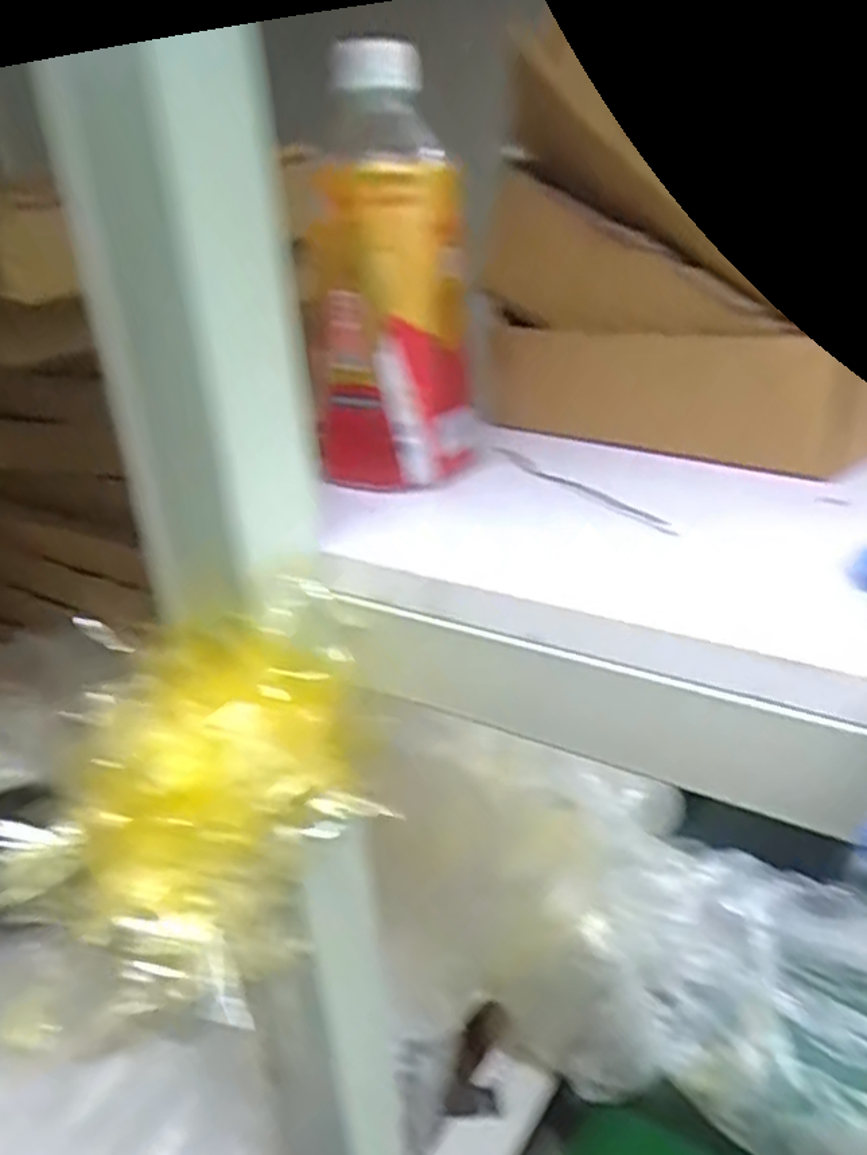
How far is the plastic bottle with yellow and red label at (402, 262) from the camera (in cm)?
37.2
